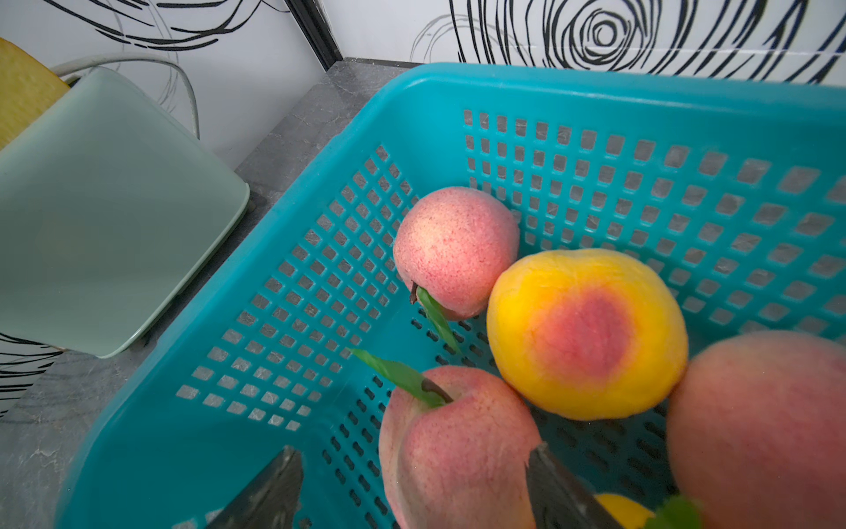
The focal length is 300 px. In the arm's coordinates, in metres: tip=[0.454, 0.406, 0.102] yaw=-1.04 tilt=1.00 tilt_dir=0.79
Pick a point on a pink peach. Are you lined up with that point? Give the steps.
Pink peach: at (457, 452)
Spot straight below the gripper: (435, 432)
Gap right in the picture ≈ 0.008 m
Gap up in the picture ≈ -0.007 m
Picture right, in the arm's axes = (cos(yaw), sin(yaw)) = (cos(-1.04), sin(-1.04)) = (0.506, -0.862)
Picture up, in the arm's axes = (-sin(yaw), cos(yaw)) = (0.862, 0.506)
Move = gap right × picture right + gap up × picture up = 0.008 × (0.506, -0.862) + (-0.007) × (0.862, 0.506) = (-0.002, -0.010) m
New position = tip + move = (0.454, 0.406) + (-0.002, -0.010) = (0.452, 0.396) m
Distance to move = √((-0.002)² + (-0.010)²) = 0.010 m
Lined up (within 0.02 m)? 0.010 < 0.02, so yes
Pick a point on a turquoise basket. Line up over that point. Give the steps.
Turquoise basket: at (595, 82)
Spot straight below the gripper: (435, 432)
Gap right in the picture ≈ 0.079 m
Gap up in the picture ≈ 0.116 m
Picture right, in the arm's axes = (cos(yaw), sin(yaw)) = (cos(-1.04), sin(-1.04)) = (0.506, -0.862)
Picture up, in the arm's axes = (-sin(yaw), cos(yaw)) = (0.862, 0.506)
Move = gap right × picture right + gap up × picture up = 0.079 × (0.506, -0.862) + 0.116 × (0.862, 0.506) = (0.140, -0.009) m
New position = tip + move = (0.454, 0.406) + (0.140, -0.009) = (0.594, 0.397) m
Distance to move = √(0.140² + (-0.009)²) = 0.140 m
Lined up before moving (within 0.02 m)? 0.140 ≥ 0.02, so no
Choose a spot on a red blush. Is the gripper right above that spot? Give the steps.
Red blush: at (586, 334)
Spot straight below the gripper: (435, 432)
Gap right in the picture ≈ 0.058 m
Gap up in the picture ≈ 0.030 m
Picture right, in the arm's axes = (cos(yaw), sin(yaw)) = (cos(-1.04), sin(-1.04)) = (0.506, -0.862)
Picture up, in the arm's axes = (-sin(yaw), cos(yaw)) = (0.862, 0.506)
Move = gap right × picture right + gap up × picture up = 0.058 × (0.506, -0.862) + 0.030 × (0.862, 0.506) = (0.055, -0.035) m
New position = tip + move = (0.454, 0.406) + (0.055, -0.035) = (0.509, 0.371) m
Distance to move = √(0.055² + (-0.035)²) = 0.065 m
Lined up (within 0.02 m)? 0.065 ≥ 0.02, so no
